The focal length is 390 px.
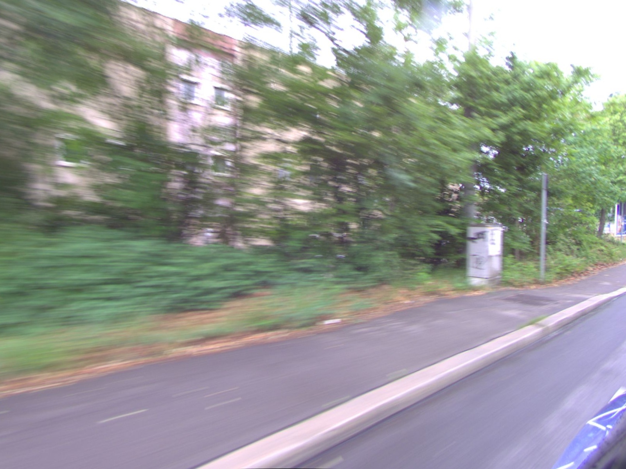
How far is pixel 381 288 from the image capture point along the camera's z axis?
303 inches

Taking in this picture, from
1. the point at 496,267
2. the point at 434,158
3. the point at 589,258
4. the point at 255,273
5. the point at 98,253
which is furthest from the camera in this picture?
the point at 589,258

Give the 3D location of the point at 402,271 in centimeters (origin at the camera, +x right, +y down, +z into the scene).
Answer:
(199, 80, 895)

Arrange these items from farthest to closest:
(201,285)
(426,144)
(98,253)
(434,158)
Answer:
1. (426,144)
2. (434,158)
3. (201,285)
4. (98,253)

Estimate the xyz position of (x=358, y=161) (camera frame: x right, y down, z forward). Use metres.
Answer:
(0.89, -1.39, 7.68)

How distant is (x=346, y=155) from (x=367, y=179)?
66 cm

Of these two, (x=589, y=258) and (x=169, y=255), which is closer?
(x=169, y=255)

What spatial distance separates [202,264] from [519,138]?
338 inches

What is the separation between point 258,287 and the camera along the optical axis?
653cm

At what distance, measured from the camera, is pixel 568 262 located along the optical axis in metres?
12.7

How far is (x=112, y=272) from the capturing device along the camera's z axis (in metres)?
4.82

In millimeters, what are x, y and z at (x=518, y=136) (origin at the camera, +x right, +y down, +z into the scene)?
(5854, -2707, 11467)

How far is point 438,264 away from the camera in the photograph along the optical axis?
1041 cm

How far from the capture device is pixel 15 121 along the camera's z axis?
21.7 ft

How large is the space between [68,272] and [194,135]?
270 cm

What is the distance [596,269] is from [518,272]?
6.30m

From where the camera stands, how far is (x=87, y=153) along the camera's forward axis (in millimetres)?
6900

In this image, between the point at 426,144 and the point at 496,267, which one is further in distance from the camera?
the point at 496,267

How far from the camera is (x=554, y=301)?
8.13 meters

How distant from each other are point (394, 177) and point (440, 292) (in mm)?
2592

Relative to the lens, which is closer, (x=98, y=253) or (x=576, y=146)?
(x=98, y=253)

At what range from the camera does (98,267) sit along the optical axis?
4.77 metres

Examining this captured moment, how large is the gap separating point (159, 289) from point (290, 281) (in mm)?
2074
